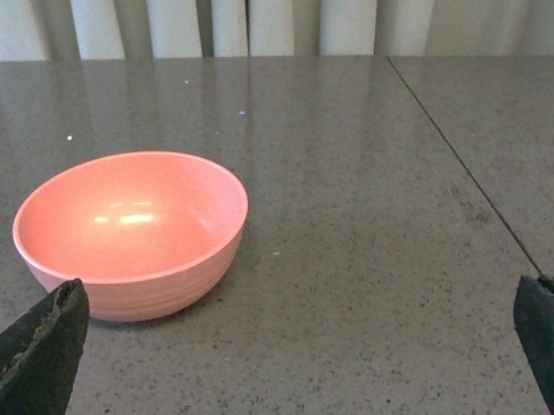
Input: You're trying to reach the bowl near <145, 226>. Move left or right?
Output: For alignment with the bowl near <145, 226>, the direction of travel is left.
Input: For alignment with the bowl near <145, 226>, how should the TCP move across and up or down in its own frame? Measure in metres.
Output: Aligning the claw with the bowl near <145, 226> in the gripper frame takes 0.078 m left and 0.152 m down.
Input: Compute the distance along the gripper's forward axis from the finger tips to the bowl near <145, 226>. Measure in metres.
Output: Only counting the approach direction, the bowl near <145, 226> is forward of the fingertip plane by 0.231 m.
